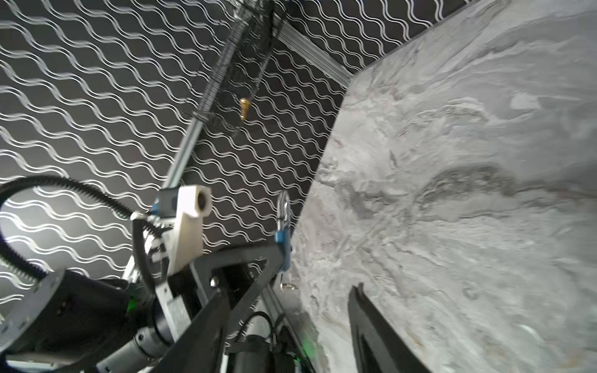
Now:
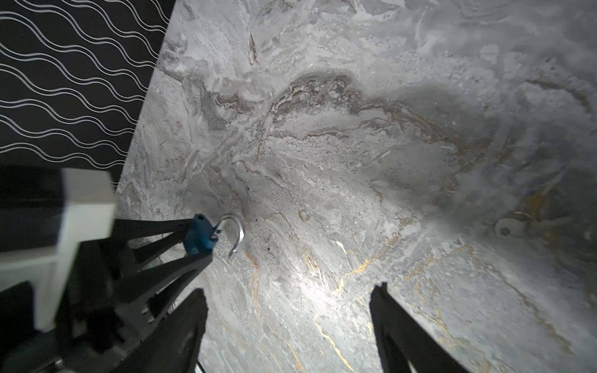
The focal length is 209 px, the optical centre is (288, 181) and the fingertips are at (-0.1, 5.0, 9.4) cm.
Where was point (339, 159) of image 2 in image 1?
[502, 238]
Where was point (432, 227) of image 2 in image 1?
out of view
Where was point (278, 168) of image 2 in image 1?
[431, 248]
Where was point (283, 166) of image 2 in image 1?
[436, 246]
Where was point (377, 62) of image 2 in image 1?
[523, 152]
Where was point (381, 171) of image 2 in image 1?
[563, 248]
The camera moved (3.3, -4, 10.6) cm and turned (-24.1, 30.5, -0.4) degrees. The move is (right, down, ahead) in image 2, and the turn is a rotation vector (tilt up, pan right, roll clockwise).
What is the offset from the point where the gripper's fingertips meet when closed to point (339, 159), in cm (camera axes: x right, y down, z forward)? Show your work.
Same point in image 1: (502, 238)
Lens distortion: small, but non-square pixels can throw off triangulation
Depth ~ 22.1 cm
Right of the camera ~ 5.4 cm
Down from the camera ~ -2.1 cm
From the fingertips = (right, down, depth) - fingertips = (5.4, -2.1, 22.1) - (-0.1, 5.0, 9.4) = (5.5, -7.1, 12.7) cm
If I closed now, would that point be between the fingertips? no
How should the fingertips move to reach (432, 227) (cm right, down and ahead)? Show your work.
Same point in image 1: out of view, so can't triangulate
Depth ~ 17.3 cm
Right of the camera ~ 12.0 cm
Down from the camera ~ 3.6 cm
From the fingertips = (right, down, depth) - fingertips = (12.0, 3.6, 17.3) - (-0.1, 5.0, 9.4) = (12.1, -1.4, 7.9) cm
If I closed now, would that point be between the fingertips? no
